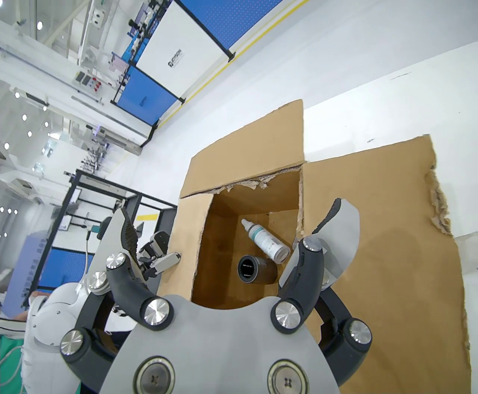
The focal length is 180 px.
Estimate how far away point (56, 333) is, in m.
0.273
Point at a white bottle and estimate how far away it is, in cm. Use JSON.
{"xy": [265, 238], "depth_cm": 37.9}
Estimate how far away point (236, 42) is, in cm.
254.7
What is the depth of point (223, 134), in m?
2.121
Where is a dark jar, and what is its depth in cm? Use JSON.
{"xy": [257, 268], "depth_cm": 34.3}
